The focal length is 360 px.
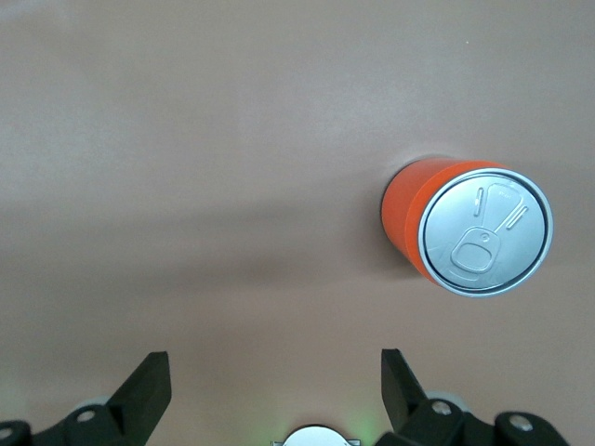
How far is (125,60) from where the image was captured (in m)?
0.612

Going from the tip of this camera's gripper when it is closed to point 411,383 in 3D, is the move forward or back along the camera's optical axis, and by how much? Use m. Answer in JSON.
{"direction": "back", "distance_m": 0.046}

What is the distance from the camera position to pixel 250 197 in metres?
0.651

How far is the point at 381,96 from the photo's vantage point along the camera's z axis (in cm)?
60.6

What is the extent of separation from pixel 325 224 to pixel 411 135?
21.4 cm

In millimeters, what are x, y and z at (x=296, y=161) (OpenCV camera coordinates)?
(-6, -111, 635)

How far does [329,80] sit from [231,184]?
0.248 m

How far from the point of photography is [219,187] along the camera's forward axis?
2.132 ft

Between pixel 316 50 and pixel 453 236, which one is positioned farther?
pixel 316 50

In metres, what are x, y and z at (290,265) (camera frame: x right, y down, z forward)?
(-0.017, 0.076, 0.673)

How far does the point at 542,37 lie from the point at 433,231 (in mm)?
405

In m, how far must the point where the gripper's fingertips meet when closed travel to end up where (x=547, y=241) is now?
0.431

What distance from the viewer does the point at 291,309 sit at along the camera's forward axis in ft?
2.268

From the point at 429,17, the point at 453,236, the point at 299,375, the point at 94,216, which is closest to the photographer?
the point at 453,236

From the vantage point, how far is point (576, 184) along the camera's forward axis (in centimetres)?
61.9

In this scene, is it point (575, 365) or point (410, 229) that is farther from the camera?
point (575, 365)

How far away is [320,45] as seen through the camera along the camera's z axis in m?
0.594

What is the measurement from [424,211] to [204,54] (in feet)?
1.464

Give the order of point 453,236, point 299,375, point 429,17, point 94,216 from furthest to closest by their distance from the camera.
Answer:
1. point 299,375
2. point 94,216
3. point 429,17
4. point 453,236

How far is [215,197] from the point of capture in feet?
2.145

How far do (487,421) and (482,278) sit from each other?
445 mm

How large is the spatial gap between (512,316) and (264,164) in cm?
54.3

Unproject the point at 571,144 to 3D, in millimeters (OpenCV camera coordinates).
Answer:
(463, -137, 607)

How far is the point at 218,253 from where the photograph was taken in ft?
2.213

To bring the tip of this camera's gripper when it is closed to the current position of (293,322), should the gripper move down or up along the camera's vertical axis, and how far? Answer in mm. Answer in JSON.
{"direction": "down", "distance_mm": 131}

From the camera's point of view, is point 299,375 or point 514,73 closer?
point 514,73

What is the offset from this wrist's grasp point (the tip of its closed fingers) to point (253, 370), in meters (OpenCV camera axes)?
(-0.082, 0.233, 0.557)
